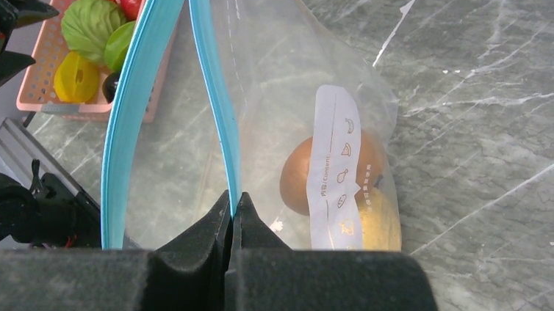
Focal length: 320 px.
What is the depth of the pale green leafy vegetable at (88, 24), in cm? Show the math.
True size ≈ 7.4 cm
Opposite edges: (65, 11), (109, 36)
Apparent size = √((109 − 65)² + (36 − 11)²) = 51 px
Distance from the camera = focal length × true size ÷ apparent size = 320 × 7.4 ÷ 51 = 46.4 cm
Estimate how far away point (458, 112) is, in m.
0.31
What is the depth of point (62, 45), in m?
0.52
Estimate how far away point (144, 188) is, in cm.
44.3
